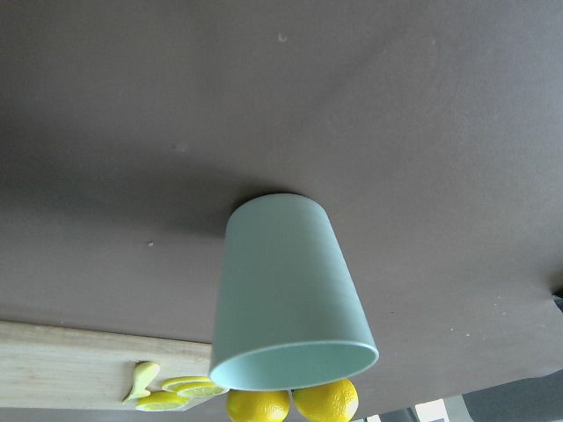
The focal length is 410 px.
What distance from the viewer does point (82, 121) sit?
0.163m

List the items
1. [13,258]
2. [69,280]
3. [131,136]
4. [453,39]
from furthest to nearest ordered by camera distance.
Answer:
1. [69,280]
2. [13,258]
3. [131,136]
4. [453,39]

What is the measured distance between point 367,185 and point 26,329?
0.287 meters

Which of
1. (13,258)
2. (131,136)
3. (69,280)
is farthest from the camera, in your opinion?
(69,280)

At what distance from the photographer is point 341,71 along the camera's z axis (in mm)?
156

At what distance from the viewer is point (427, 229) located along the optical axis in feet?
0.852

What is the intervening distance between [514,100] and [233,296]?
0.149 metres

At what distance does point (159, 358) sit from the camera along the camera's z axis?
14.71 inches

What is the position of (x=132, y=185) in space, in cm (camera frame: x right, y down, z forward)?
(-7.3, -1.2, 19.8)

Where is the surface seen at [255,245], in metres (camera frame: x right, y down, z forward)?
(-0.013, 0.017, 0.189)

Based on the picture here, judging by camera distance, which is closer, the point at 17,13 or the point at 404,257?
the point at 17,13

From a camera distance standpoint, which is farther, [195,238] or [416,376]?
[416,376]

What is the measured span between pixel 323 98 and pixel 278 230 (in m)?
0.064

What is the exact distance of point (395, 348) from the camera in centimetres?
48.1

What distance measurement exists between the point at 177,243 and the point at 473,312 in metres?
0.306

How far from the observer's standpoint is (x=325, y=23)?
0.457 ft

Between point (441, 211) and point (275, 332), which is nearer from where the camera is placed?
point (275, 332)

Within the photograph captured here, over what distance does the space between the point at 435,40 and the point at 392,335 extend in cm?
35.5

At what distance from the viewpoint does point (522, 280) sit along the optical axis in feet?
1.135

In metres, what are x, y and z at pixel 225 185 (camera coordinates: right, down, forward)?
(-0.029, -0.012, 0.205)

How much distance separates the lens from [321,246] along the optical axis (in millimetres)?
191

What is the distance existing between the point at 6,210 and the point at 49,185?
0.034m

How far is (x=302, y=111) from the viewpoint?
0.170m
